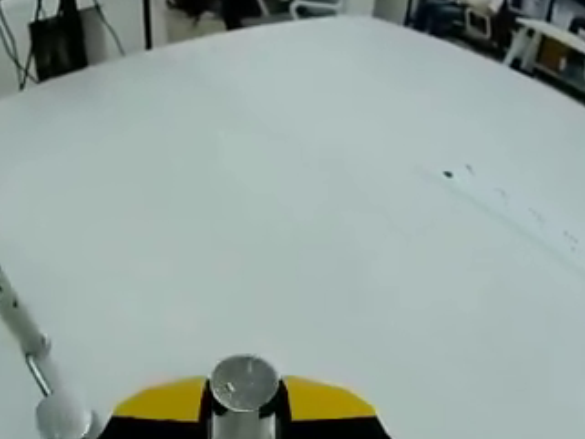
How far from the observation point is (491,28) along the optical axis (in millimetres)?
3500

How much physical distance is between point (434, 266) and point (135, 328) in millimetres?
194

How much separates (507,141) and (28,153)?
0.538 metres

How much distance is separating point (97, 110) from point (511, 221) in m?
0.434

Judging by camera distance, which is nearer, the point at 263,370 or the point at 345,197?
the point at 263,370

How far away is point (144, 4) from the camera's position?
1509mm

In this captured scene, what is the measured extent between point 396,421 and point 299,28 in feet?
2.365

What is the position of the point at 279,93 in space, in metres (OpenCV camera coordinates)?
(-0.012, -0.147, 0.437)

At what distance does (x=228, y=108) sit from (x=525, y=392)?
372 millimetres

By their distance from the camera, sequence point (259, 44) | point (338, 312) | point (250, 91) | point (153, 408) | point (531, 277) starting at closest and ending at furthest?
1. point (153, 408)
2. point (338, 312)
3. point (531, 277)
4. point (250, 91)
5. point (259, 44)

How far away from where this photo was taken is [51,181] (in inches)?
10.86

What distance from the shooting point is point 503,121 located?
473mm

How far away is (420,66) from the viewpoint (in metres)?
0.601

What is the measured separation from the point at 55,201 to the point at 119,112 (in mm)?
158

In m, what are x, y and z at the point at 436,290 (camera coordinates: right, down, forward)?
(0.095, 0.046, 0.236)

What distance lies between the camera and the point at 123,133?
34.0cm

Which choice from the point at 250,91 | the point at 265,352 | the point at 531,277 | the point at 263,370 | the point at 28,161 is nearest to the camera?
the point at 263,370

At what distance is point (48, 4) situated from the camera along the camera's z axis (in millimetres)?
1378

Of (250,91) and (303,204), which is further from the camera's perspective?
(250,91)

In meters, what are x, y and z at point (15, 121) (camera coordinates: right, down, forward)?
(-0.316, -0.115, 0.351)

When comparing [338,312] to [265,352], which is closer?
[265,352]

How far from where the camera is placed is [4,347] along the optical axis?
6.37 inches

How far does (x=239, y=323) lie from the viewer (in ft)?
0.668
